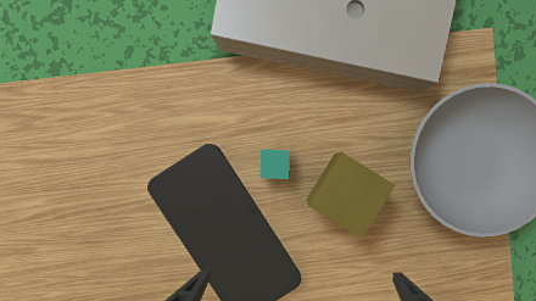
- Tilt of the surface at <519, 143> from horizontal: 40 degrees
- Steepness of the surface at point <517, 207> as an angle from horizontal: 56 degrees
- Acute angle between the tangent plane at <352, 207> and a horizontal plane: 0 degrees
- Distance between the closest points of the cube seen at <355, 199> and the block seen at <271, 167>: 0.023 metres
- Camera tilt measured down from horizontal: 85 degrees
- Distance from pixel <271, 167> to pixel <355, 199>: 0.073 metres
